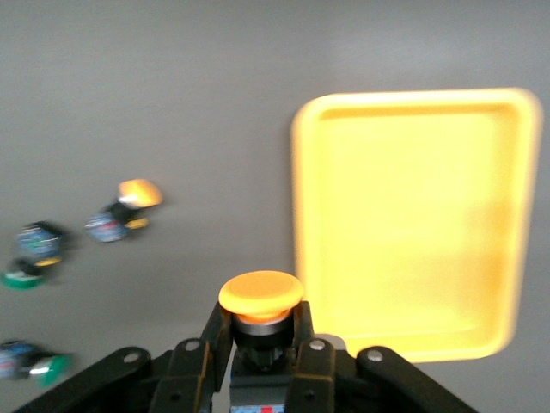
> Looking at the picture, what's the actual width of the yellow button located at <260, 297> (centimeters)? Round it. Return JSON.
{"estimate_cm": 4}
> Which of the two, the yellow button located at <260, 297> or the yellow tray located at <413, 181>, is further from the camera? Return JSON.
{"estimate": "yellow tray"}
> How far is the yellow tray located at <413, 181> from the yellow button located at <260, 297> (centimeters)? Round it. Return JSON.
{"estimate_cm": 32}
